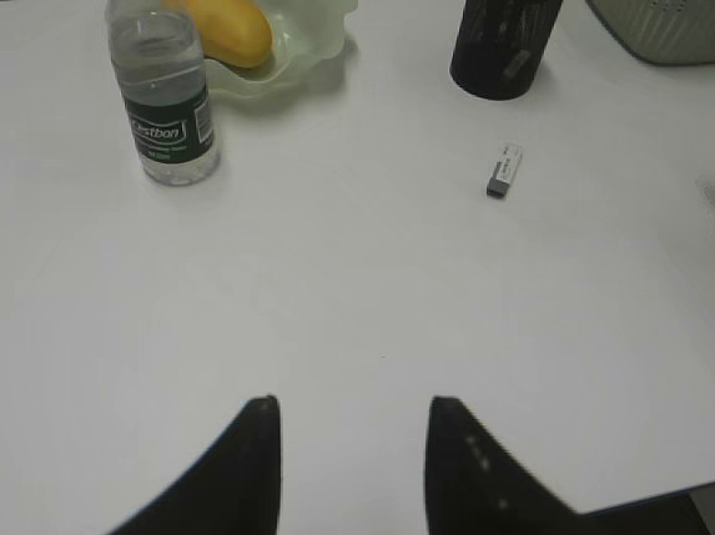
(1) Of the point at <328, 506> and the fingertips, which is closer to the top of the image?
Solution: the fingertips
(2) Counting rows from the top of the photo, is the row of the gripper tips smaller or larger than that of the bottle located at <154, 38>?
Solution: larger
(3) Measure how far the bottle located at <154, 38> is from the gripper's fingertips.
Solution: 13.7in
